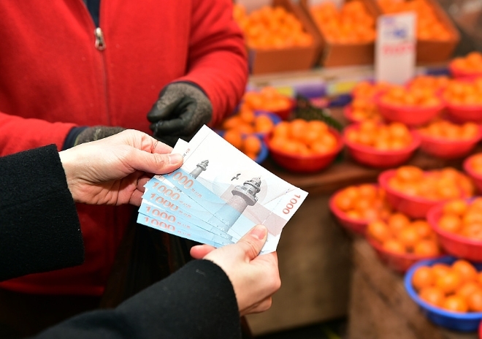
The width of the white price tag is 14 cm.
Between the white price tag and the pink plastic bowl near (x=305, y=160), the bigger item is the white price tag.
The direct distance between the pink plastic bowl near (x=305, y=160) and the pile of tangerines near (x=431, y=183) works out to 35 cm.
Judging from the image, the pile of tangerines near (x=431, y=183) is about 24 cm long.
